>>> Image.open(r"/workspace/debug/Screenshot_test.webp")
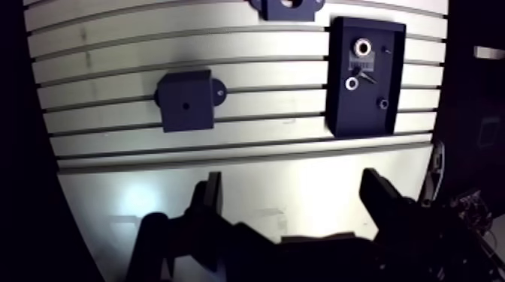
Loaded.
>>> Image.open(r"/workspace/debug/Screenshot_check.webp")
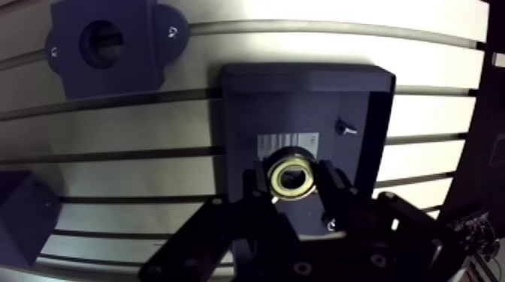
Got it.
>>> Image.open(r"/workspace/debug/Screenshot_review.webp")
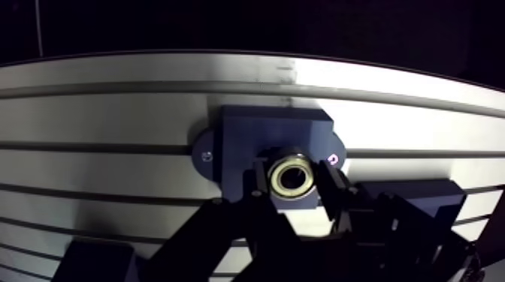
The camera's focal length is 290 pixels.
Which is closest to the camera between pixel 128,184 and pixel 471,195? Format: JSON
{"result": "pixel 128,184"}
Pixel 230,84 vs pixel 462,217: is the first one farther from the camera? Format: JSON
{"result": false}
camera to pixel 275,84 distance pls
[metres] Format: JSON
{"result_m": 0.20}
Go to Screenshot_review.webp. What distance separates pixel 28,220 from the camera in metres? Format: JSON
{"result_m": 0.25}
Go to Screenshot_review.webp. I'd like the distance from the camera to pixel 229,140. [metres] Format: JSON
{"result_m": 0.19}
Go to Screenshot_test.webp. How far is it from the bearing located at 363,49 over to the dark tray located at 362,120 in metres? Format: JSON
{"result_m": 0.13}
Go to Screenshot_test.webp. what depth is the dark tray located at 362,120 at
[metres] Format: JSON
{"result_m": 0.50}
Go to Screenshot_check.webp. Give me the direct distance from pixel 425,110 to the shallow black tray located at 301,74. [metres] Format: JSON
{"result_m": 0.14}
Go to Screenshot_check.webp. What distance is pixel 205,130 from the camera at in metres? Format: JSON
{"result_m": 0.23}
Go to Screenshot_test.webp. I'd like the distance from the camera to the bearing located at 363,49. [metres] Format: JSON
{"result_m": 0.44}
